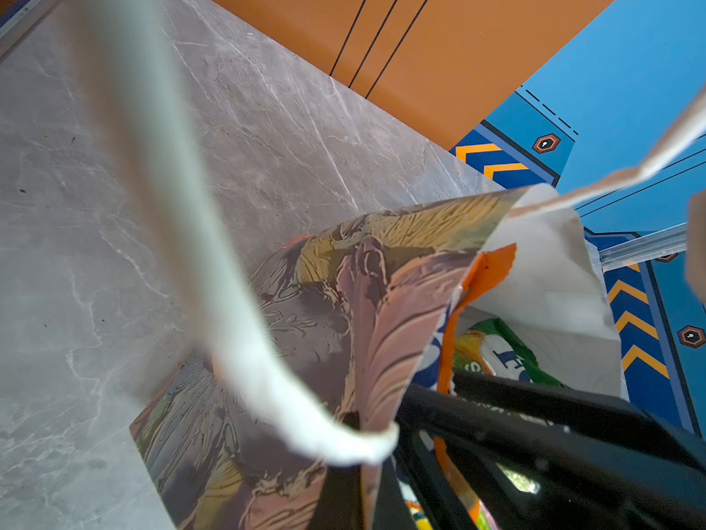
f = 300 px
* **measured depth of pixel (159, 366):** 0.280 meters
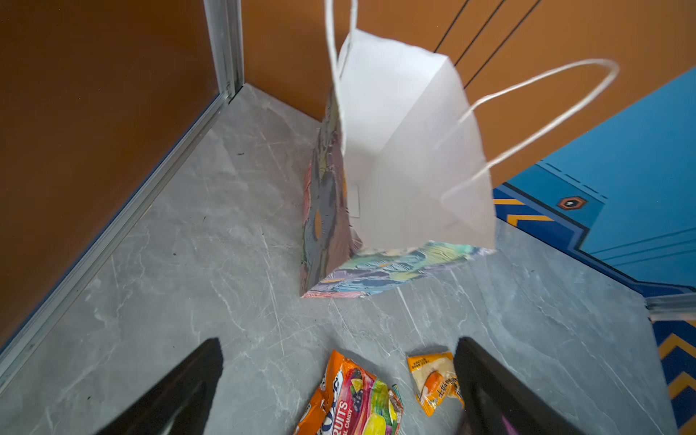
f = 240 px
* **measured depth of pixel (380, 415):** 0.324 meters
